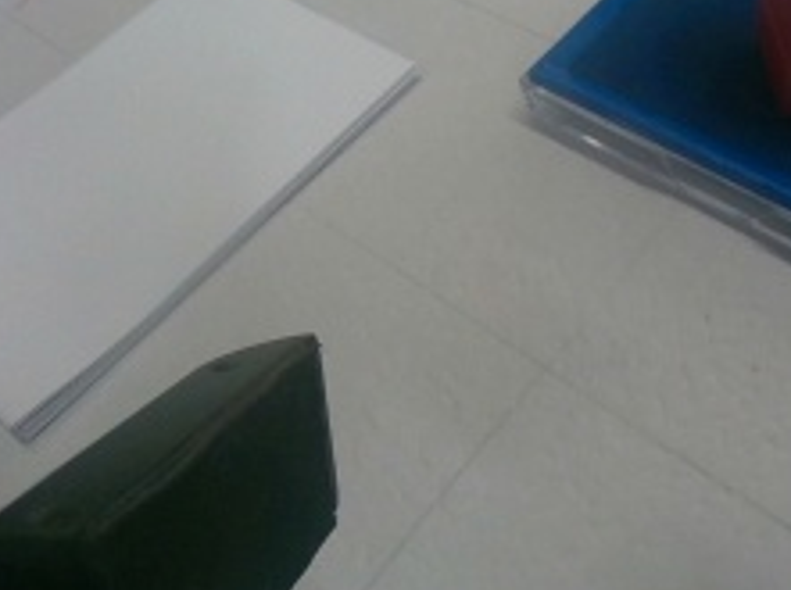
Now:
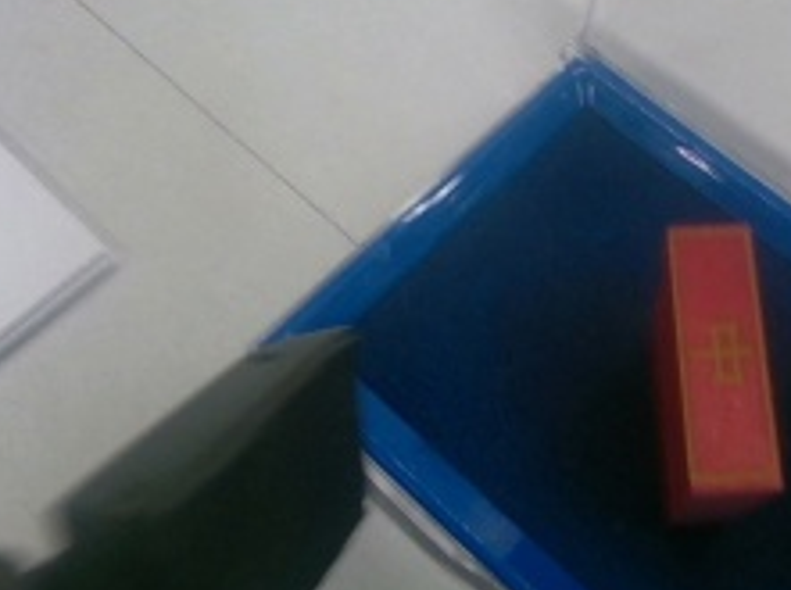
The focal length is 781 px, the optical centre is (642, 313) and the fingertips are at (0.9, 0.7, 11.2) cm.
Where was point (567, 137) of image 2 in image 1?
out of view
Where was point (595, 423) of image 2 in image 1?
[728, 79]
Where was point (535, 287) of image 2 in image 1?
[681, 28]
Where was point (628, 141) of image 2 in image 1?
out of view
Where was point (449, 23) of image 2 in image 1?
out of view
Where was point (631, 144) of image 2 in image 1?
out of view
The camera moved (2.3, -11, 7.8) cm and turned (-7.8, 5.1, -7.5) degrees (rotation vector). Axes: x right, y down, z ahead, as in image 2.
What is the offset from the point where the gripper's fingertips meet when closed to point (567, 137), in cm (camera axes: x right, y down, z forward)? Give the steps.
In image 1: out of view, so can't triangulate
Depth ≈ 14.9 cm
Right of the camera = (x - centre x) * depth / focal length = (567 - 642) * 14.9 / 781 = -1.4 cm
Down from the camera = (y - centre y) * depth / focal length = (137 - 313) * 14.9 / 781 = -3.4 cm
From the fingertips = (right, down, depth) - fingertips = (-1.4, -3.4, 14.9) - (0.9, 0.7, 11.2) = (-2.3, -4.1, 3.7) cm
Between the fingers? no
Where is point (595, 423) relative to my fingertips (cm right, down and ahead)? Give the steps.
In image 1: (728, 79)
Lens distortion: small
Without the rotation = (728, 79) rotated by (7.8, -5.1, 7.5) degrees = (699, -30)
Disparity in y = -30 - 423 = -453 px
Pixels from centre = -30 - 313 = -343 px
Depth = (focal length * move down - pixels from centre * move ahead) / disparity = (781 * (-11) - (-343) * 7.8) / (-453) = (-8591 - (-2675.4)) / (-453) = -5915.6 / (-453) = 13.1 cm
Right of the camera = (x - centre x) * depth / focal length = (595 - 642) * 13.1 / 781 = -0.8 cm
Down from the camera = (y - centre y) * depth / focal length = (423 - 313) * 13.1 / 781 = 1.8 cm
From the fingertips = (right, down, depth) - fingertips = (-0.8, 1.8, 13.1) - (0.9, 0.7, 11.2) = (-1.7, 1.1, 1.9) cm
Between the fingers? maybe
